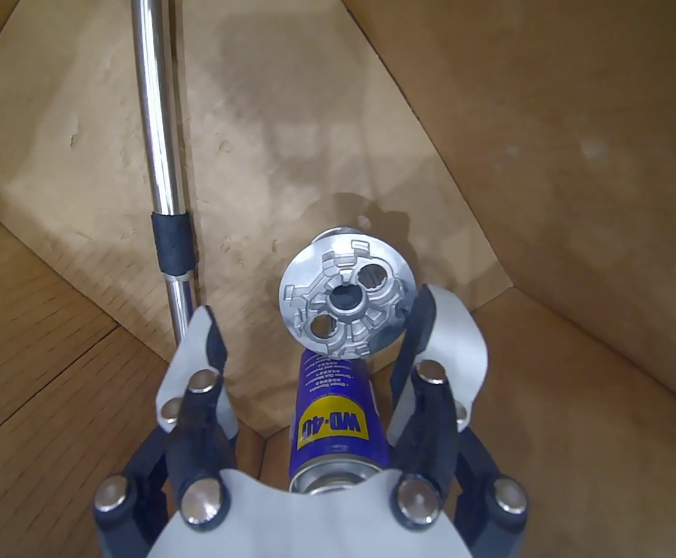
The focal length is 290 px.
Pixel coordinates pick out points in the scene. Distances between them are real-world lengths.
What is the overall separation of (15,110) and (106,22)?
7.1cm

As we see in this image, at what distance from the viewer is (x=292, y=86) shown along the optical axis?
0.141 metres

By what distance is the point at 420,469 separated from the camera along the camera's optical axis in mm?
62

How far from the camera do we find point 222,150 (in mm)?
150

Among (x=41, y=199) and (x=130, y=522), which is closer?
(x=130, y=522)

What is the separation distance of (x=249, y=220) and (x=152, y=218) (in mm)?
49

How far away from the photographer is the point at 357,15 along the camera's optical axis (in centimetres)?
12.8

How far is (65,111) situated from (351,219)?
0.163m

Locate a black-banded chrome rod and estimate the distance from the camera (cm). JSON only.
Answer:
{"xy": [155, 122], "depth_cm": 13.0}

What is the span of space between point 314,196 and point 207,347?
10.0 centimetres

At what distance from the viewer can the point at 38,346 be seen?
0.132m

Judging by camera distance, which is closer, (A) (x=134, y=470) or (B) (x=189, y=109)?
(A) (x=134, y=470)

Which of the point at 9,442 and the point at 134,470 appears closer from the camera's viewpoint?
the point at 134,470

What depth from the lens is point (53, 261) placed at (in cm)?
16.3

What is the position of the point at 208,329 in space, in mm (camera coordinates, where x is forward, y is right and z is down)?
(99, -46, 19)

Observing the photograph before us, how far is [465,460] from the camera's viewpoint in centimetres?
7.4

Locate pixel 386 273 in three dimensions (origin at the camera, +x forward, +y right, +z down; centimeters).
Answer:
(12.3, 1.9, -0.1)

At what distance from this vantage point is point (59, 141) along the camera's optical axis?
0.469 ft
